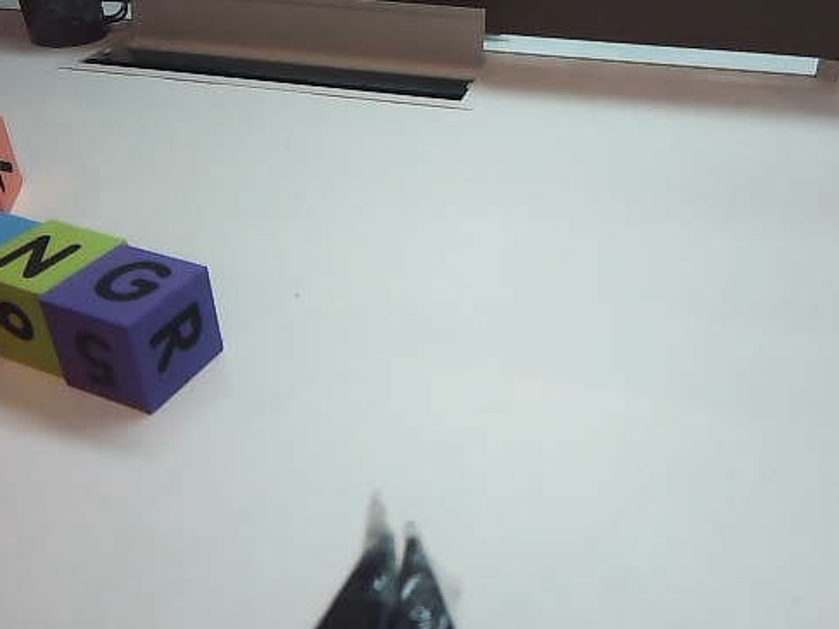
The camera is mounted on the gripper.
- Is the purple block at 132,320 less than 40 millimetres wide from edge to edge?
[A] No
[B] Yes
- [A]
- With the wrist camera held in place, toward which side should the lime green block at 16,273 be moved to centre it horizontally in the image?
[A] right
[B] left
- [A]
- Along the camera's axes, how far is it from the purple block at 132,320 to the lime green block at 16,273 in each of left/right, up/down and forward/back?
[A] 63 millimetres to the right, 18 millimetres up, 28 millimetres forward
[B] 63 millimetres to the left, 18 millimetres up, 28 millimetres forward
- [B]
